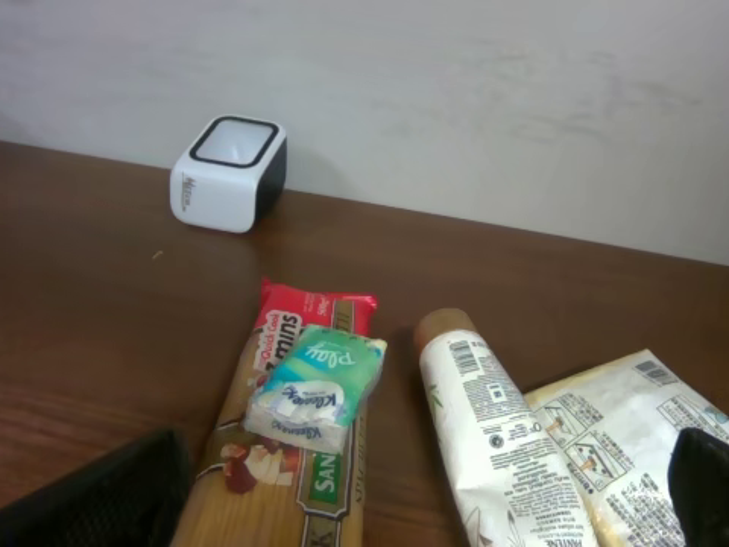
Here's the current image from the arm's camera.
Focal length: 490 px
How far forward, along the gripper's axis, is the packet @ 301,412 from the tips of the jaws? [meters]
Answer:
0.117 m
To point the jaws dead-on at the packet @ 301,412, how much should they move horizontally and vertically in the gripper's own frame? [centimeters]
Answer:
6.2 cm to the left / 9.1 cm down
